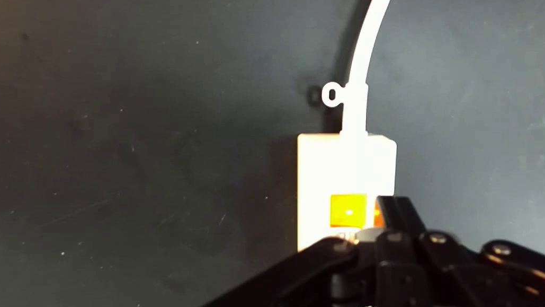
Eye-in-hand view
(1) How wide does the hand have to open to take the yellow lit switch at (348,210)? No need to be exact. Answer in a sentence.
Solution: The true width of the yellow lit switch at (348,210) is 2 cm.
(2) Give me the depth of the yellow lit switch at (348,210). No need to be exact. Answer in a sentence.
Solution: The z-distance from the camera to the yellow lit switch at (348,210) is 21 cm.
